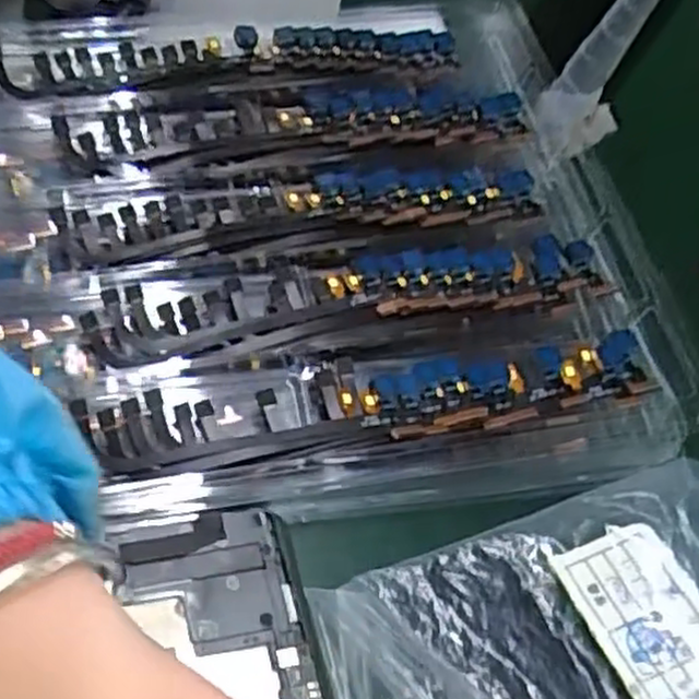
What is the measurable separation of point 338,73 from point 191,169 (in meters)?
0.080

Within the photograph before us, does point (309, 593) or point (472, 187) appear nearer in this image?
point (309, 593)

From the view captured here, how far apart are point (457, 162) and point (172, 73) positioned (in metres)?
0.121

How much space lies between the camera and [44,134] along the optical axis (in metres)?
0.327

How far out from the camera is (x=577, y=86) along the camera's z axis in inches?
15.20

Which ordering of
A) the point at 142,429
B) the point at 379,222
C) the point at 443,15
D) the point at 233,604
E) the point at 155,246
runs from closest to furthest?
1. the point at 233,604
2. the point at 142,429
3. the point at 155,246
4. the point at 379,222
5. the point at 443,15

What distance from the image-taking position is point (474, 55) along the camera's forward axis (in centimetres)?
39.1

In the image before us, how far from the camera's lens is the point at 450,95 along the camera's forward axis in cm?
37.1

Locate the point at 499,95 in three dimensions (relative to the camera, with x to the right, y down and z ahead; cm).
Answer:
(5.7, -10.2, 37.5)

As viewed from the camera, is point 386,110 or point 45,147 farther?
point 386,110

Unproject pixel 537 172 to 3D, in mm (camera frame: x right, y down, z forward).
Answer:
(71, -68, 362)

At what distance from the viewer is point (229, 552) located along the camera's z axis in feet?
0.813

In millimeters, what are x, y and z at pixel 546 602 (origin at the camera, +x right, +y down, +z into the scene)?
(63, 86, 281)

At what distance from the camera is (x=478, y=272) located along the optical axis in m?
0.327

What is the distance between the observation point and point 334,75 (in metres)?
0.362

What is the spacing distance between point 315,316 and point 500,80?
143 millimetres

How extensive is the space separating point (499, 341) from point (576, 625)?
0.102 meters

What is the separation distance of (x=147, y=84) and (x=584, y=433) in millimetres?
218

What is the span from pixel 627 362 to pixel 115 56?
237mm

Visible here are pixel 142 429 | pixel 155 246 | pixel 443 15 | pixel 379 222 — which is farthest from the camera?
pixel 443 15

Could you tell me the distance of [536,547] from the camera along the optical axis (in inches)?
11.34

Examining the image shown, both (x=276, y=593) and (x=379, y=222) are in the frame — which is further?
(x=379, y=222)

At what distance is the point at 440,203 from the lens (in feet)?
1.128
